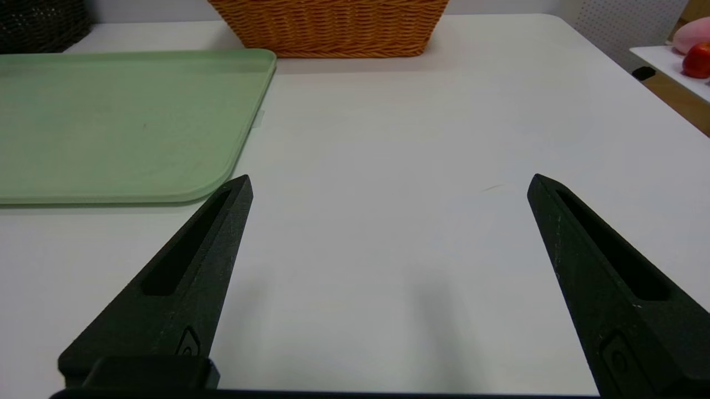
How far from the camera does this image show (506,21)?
1.742 feet

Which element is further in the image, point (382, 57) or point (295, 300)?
point (382, 57)

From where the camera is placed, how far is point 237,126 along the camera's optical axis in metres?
0.34

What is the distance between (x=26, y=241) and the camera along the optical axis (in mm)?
239

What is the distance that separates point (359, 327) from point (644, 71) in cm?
127.3

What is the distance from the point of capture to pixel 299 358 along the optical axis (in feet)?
0.58

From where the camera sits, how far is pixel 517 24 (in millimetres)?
522

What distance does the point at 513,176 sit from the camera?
27.6 centimetres

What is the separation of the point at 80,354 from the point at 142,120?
1.127 ft

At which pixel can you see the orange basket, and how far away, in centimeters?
(333, 27), 40.9 centimeters

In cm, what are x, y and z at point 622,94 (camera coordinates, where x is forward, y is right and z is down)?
(36.6, 27.0, -11.3)

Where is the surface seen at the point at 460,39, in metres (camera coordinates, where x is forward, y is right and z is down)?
(0.487, 0.139, -0.225)

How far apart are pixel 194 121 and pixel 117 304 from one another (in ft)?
1.01

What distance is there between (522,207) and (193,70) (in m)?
0.39

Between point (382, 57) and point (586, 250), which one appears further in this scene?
point (382, 57)

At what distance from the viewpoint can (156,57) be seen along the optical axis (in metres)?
0.45

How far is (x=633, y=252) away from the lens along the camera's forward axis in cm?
8.9
